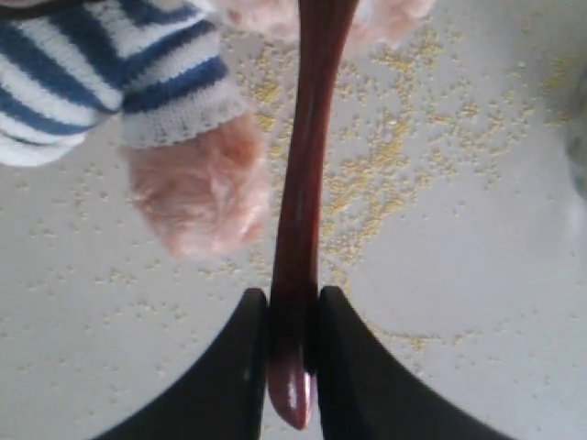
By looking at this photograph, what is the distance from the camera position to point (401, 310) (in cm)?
25.2

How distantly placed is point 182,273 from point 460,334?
0.16 metres

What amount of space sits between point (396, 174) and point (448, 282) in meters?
0.07

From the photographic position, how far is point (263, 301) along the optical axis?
10.7 centimetres

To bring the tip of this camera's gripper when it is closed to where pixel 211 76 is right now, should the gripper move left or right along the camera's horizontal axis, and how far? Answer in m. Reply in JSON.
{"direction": "left", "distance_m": 0.027}

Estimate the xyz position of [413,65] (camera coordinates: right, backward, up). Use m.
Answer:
(0.061, -0.227, 0.068)

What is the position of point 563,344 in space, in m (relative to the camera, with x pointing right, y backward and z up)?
(0.155, -0.260, -0.082)

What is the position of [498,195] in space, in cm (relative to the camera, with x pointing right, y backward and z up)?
(10.9, -24.1, 0.3)

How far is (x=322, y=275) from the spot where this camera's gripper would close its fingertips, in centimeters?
12.8

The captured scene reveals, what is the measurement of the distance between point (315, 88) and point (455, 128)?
15.0 centimetres

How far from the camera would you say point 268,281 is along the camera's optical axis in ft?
0.81

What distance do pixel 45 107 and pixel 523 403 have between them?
286 mm

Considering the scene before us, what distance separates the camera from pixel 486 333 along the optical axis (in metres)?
0.26

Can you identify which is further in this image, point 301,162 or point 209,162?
point 209,162

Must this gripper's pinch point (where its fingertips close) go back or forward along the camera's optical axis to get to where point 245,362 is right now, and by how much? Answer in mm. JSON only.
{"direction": "back", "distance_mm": 38}

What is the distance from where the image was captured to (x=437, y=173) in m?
0.24

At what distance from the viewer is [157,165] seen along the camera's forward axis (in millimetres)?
150

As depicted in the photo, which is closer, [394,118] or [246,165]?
[246,165]

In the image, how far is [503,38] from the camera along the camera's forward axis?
0.739 feet

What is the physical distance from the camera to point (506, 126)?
0.767 ft

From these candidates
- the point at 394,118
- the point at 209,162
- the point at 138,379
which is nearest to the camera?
the point at 209,162

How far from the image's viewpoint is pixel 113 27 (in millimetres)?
131

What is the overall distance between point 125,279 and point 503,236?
204 mm

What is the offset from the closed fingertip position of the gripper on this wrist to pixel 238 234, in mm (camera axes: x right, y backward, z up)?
(-17, -34, 21)

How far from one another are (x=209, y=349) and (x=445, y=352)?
208 mm

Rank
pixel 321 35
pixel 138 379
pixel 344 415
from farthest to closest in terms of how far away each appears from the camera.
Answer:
1. pixel 138 379
2. pixel 321 35
3. pixel 344 415

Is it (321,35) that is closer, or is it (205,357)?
(205,357)
